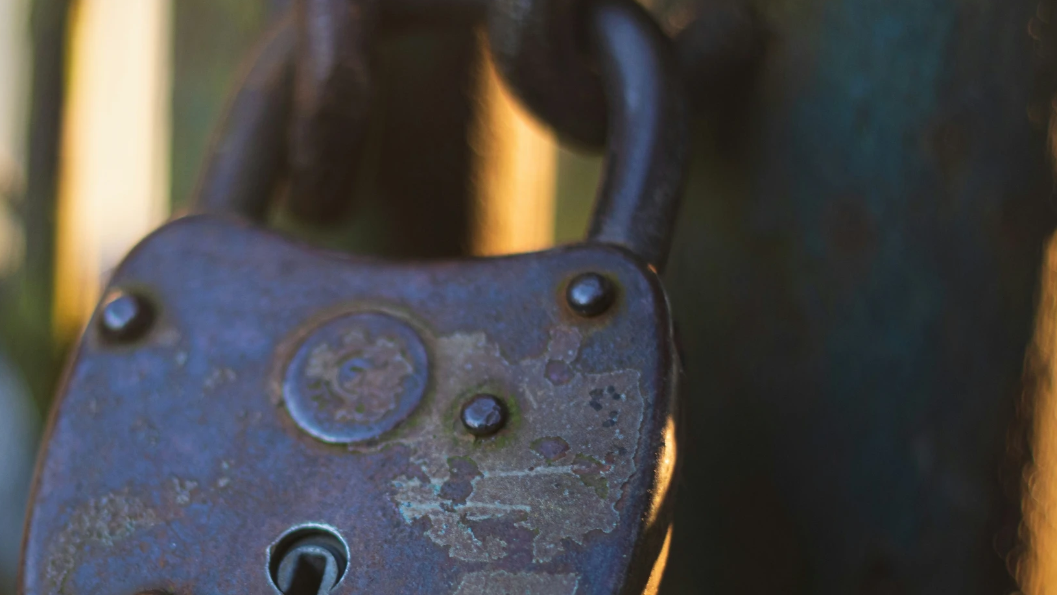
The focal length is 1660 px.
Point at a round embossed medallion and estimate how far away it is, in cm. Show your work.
Position in the image: (356, 377)
Opposite edges: (289, 412), (423, 342)
Apparent span = √((423 - 289)² + (412 - 342)²) = 151 px
True span ≈ 1.4 cm
Depth = focal length · true span / apparent span = 1660 · 1.4 / 151 = 15.4 cm
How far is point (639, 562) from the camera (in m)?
0.137
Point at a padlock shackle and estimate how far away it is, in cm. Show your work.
Position in the image: (628, 124)
Opposite edges: (216, 133), (687, 124)
Apparent span = √((687 - 216)² + (133 - 124)²) = 471 px
True span ≈ 4.4 cm
Depth = focal length · true span / apparent span = 1660 · 4.4 / 471 = 15.5 cm
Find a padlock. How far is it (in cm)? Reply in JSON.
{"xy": [370, 461], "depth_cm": 14.7}
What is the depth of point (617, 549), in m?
0.136
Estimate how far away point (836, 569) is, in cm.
16.1
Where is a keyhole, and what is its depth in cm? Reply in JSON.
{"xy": [300, 590], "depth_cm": 14.6}
